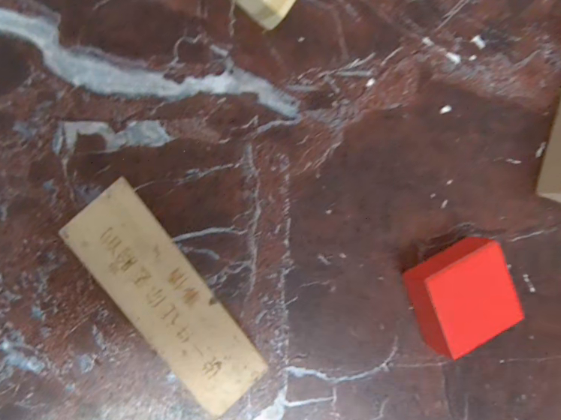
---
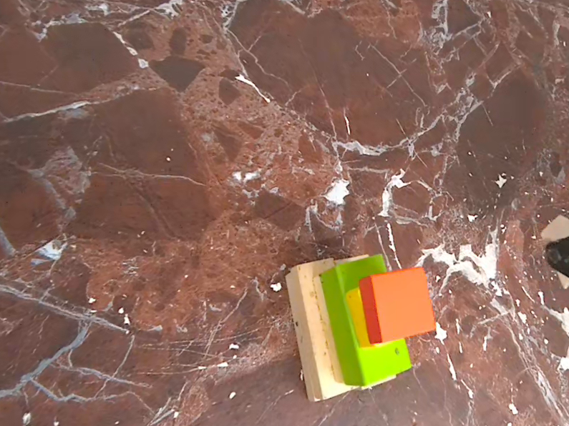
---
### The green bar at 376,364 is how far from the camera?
25.0 centimeters.

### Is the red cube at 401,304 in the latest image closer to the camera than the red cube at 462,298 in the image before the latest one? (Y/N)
N.

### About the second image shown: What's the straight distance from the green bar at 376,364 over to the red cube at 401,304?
4.3 centimeters.

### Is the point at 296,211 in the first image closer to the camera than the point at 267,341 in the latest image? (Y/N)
Y.

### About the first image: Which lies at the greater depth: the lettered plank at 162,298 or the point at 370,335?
The point at 370,335.

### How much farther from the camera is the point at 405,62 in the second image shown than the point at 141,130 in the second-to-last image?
23.5 centimeters.

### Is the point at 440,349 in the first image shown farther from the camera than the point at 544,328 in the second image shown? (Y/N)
N.

